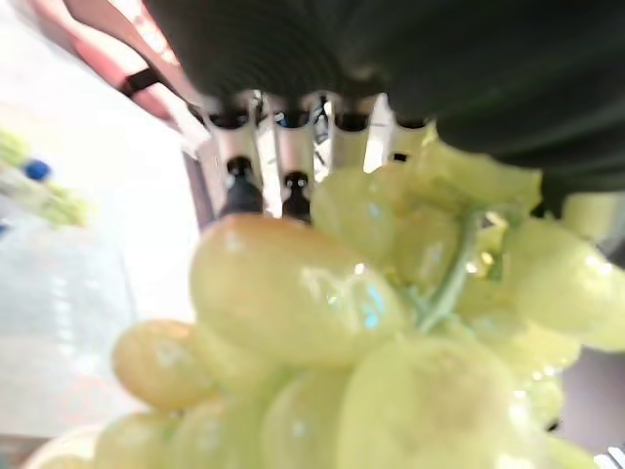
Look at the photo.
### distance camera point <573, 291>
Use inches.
2.6 inches.

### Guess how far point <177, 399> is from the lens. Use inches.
2.5 inches.

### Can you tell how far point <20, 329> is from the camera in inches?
18.2 inches.

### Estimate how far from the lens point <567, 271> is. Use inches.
2.8 inches.

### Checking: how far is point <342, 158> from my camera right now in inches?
4.7 inches.

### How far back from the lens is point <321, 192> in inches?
3.0 inches.

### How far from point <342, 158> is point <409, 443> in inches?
3.8 inches.

